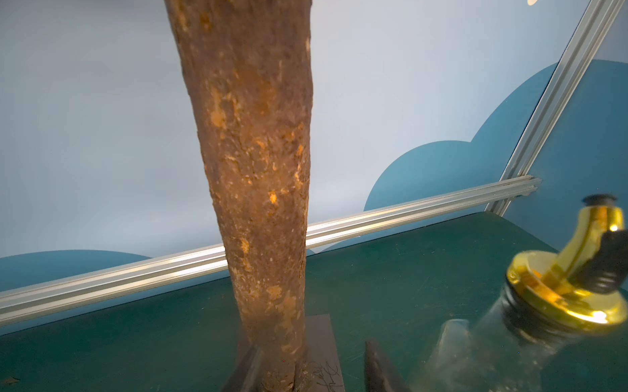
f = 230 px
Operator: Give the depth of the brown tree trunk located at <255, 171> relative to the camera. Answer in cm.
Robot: 10.1 cm
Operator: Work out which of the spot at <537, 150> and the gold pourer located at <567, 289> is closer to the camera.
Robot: The gold pourer located at <567, 289>
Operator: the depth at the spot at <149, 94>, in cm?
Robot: 27.0 cm
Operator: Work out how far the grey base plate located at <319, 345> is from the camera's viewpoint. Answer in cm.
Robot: 30.7 cm
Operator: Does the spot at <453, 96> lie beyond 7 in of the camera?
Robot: Yes
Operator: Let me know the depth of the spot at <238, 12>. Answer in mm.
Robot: 76 mm
